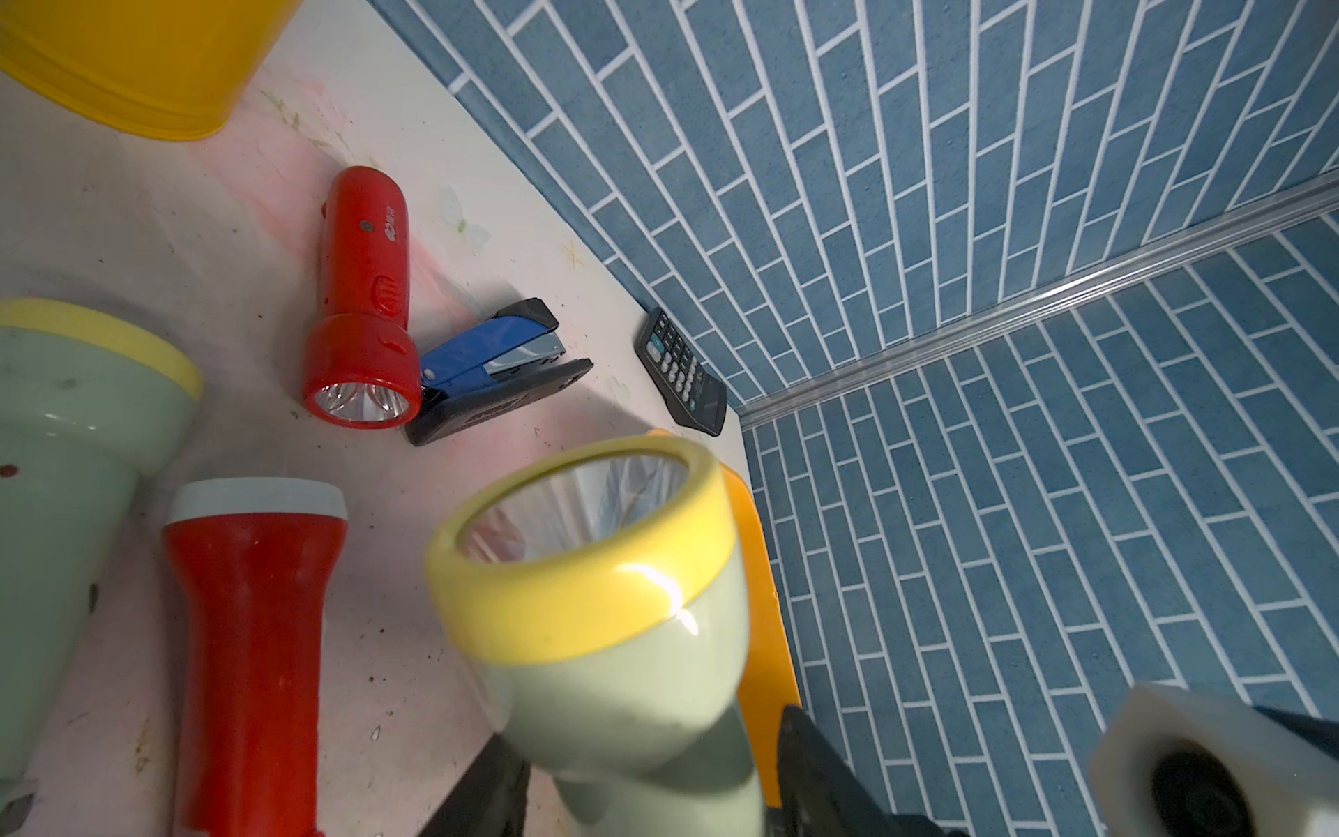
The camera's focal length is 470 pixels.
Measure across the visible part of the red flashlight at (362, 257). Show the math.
True size ≈ 12.4 cm
Endpoints: (362, 166), (362, 427)
Apparent size = 427 - 166 = 261 px
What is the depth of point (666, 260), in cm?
57.1
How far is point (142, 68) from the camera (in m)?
0.167
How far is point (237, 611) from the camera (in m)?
0.142
